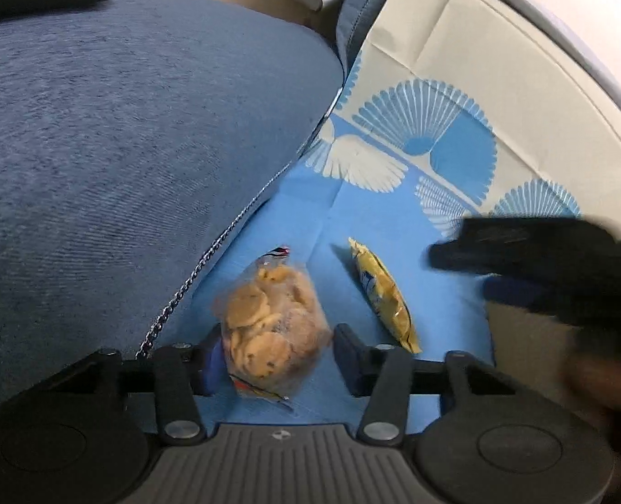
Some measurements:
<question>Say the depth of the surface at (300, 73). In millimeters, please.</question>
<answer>256 mm</answer>
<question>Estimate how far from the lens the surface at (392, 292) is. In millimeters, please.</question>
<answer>281 mm</answer>
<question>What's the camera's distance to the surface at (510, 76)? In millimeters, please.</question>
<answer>475 mm</answer>
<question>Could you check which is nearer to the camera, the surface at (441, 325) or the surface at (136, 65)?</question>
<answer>The surface at (136, 65)</answer>
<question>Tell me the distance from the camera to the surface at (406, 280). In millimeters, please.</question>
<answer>357 mm</answer>
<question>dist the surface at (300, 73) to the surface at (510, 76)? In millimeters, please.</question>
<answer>465 mm</answer>
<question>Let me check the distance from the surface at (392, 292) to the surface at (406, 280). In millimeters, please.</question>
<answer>83 mm</answer>
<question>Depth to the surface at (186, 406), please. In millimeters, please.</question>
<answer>66 mm</answer>
